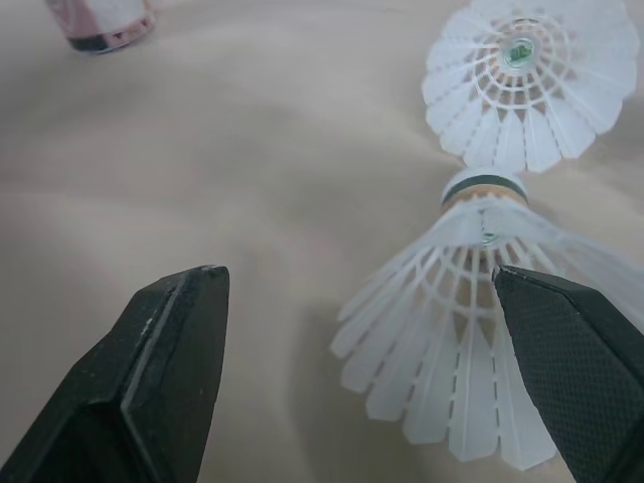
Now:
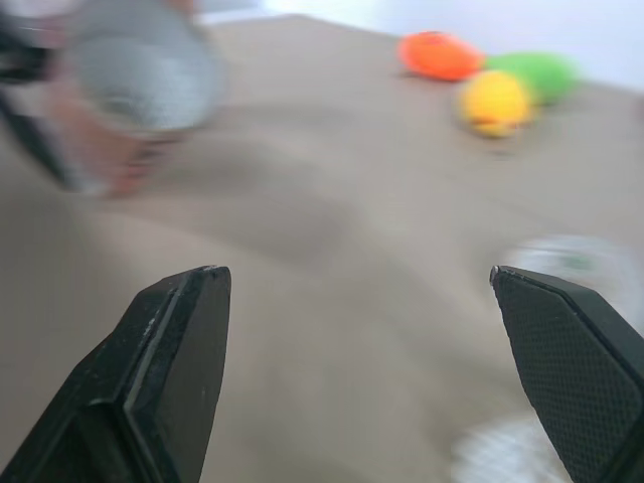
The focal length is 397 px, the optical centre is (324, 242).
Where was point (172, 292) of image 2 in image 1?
on the gripper
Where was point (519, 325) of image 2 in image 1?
on the gripper
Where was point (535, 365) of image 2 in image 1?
on the gripper
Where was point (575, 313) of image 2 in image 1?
on the gripper
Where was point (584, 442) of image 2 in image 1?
on the gripper
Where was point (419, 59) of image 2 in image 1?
out of view
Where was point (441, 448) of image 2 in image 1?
out of view
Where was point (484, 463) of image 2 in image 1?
out of view
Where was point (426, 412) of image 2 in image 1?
hidden
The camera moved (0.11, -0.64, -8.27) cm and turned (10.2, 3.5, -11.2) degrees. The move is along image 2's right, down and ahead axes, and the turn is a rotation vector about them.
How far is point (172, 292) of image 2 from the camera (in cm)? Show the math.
Same point in image 1: it moves with the camera, so can't triangulate
Depth by eye ≈ 7.4 cm
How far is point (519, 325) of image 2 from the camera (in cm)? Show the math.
Same point in image 1: it moves with the camera, so can't triangulate
Depth by eye ≈ 9.0 cm
